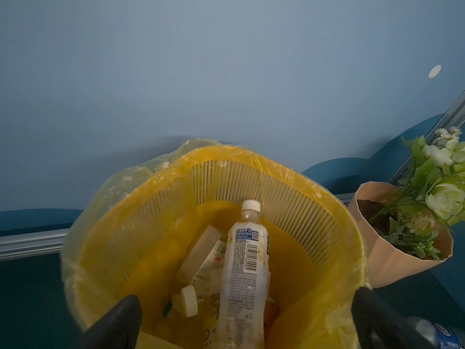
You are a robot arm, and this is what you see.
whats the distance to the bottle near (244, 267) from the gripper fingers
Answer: about 15.8 cm
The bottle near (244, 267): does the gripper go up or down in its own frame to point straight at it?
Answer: down
